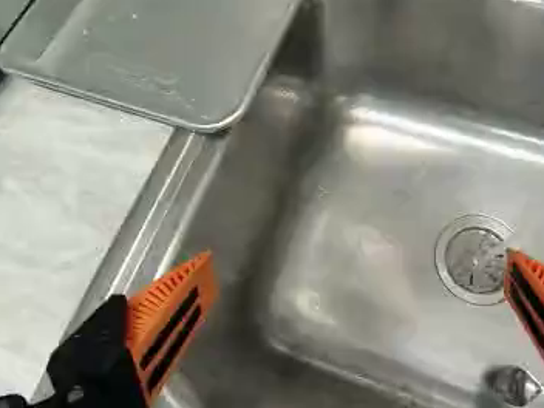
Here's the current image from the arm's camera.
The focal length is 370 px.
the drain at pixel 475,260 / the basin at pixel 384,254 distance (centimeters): 11.7
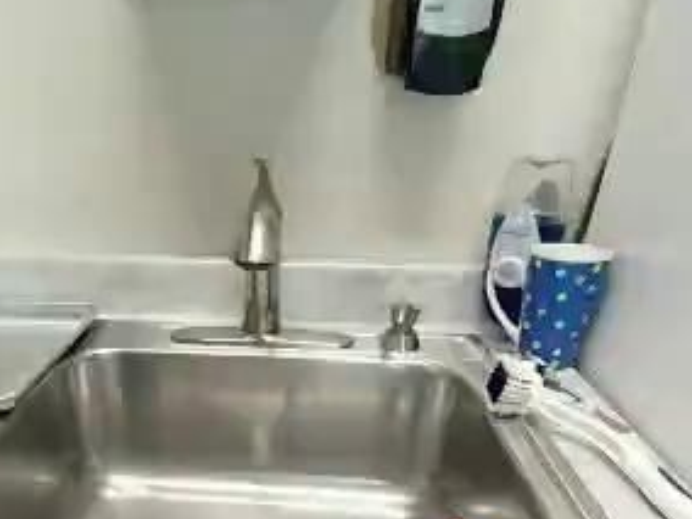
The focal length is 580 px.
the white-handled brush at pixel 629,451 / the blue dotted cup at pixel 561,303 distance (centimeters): 22.5
